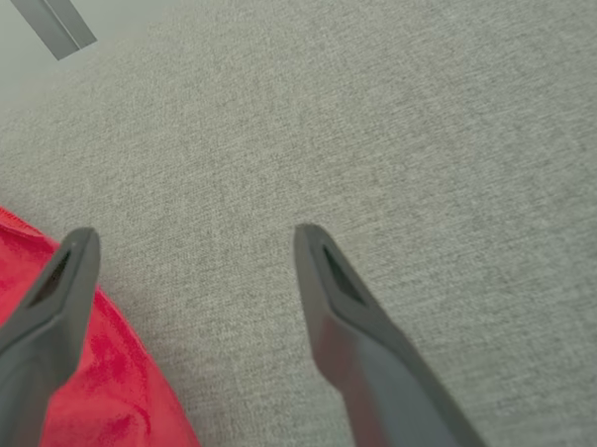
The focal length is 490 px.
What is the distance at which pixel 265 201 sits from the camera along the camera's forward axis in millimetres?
194

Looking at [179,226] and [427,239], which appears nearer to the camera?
[427,239]

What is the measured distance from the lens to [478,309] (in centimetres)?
15.1

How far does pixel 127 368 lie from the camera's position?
151mm

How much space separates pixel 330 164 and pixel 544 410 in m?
0.102

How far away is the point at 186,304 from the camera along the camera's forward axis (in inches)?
6.93

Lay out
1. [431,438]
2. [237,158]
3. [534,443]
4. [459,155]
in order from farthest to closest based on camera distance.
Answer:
1. [237,158]
2. [459,155]
3. [534,443]
4. [431,438]

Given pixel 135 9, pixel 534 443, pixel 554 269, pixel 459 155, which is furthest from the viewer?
pixel 135 9

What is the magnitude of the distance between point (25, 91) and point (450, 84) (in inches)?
12.67

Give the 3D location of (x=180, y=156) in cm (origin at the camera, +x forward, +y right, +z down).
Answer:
(22.5, -5.5, -3.2)

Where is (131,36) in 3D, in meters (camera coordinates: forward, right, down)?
(0.352, -0.126, -0.145)

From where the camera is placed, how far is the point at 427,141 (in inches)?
7.47

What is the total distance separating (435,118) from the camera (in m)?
0.195

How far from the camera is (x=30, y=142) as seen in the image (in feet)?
0.930

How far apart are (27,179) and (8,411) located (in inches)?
9.08

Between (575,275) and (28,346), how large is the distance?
139 millimetres

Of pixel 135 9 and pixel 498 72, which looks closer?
pixel 498 72

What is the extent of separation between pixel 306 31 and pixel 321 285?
0.653 feet

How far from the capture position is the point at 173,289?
0.181 metres

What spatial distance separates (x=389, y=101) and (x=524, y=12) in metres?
0.065

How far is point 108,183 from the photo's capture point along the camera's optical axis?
0.751 ft

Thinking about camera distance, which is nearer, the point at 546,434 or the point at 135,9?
the point at 546,434

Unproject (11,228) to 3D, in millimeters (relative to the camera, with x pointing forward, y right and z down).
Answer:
(185, -120, 3)
